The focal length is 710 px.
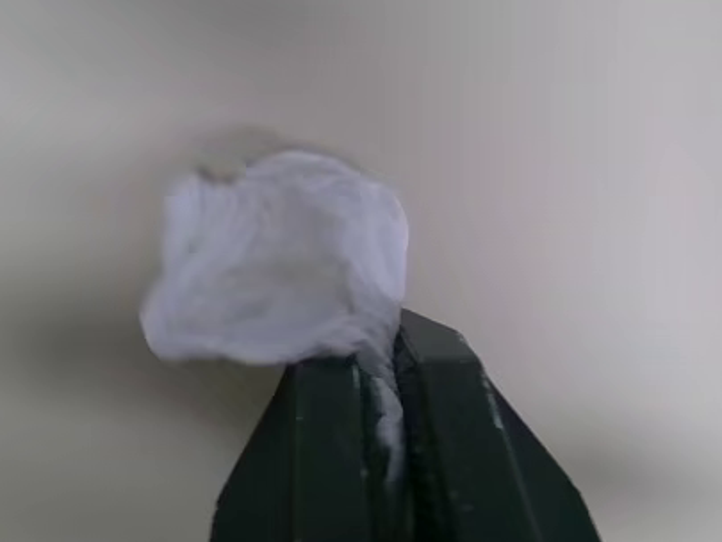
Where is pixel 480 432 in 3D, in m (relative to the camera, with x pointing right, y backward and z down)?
(0.011, -0.067, 0.015)

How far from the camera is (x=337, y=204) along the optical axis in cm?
9.5

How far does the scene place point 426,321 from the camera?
84mm

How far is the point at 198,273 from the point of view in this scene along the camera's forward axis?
92 mm

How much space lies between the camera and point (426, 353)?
3.00 inches

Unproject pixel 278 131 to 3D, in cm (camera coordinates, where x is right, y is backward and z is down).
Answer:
(-1.3, -10.6, -2.1)

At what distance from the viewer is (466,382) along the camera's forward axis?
0.238ft

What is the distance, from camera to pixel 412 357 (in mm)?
76

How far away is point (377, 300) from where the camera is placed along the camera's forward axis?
85mm

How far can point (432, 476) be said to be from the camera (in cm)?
6.4

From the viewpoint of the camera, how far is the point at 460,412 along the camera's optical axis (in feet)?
0.225

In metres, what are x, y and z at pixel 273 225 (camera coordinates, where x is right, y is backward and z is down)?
(-0.012, -0.093, -0.006)
